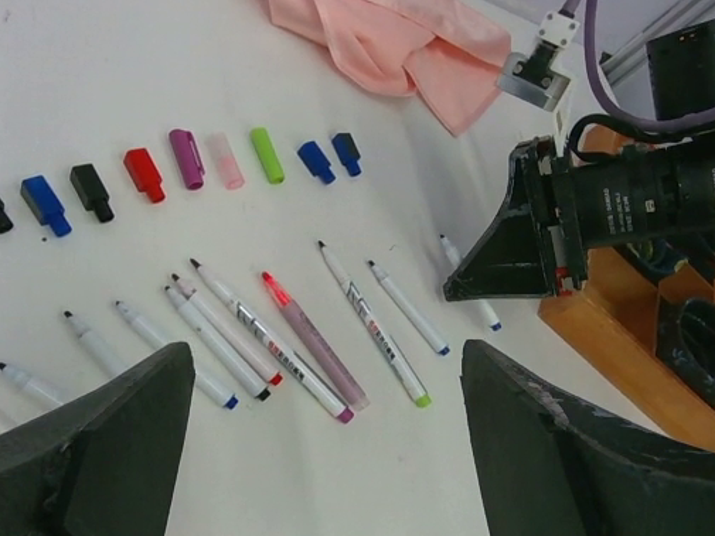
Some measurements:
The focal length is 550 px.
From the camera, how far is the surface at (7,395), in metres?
0.243 m or so.
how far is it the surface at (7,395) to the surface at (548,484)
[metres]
0.246 m or so.
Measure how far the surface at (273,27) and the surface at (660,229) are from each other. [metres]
Roughly 0.338 m in a straight line.
